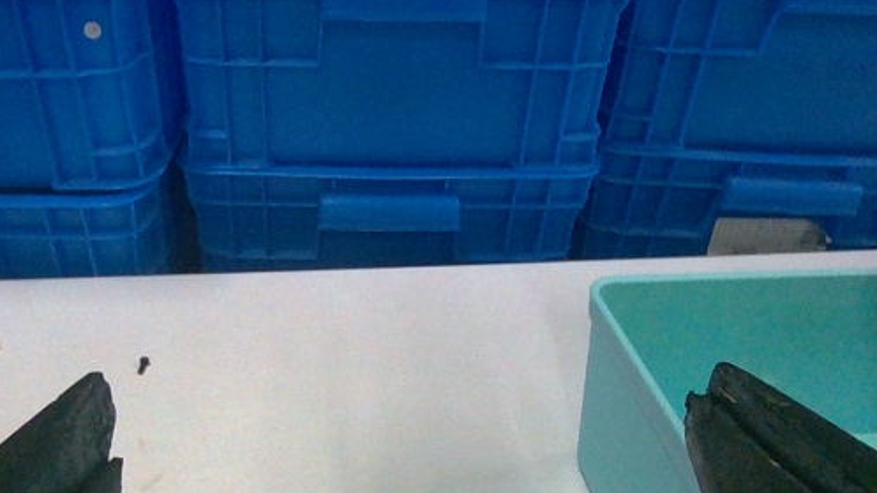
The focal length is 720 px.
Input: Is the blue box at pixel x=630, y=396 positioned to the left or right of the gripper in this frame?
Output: Easy: right.
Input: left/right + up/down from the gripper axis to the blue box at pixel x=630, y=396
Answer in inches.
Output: Go 4.1 inches right and 5.2 inches down.
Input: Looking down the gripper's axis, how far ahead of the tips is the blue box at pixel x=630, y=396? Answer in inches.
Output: 5.2 inches ahead.
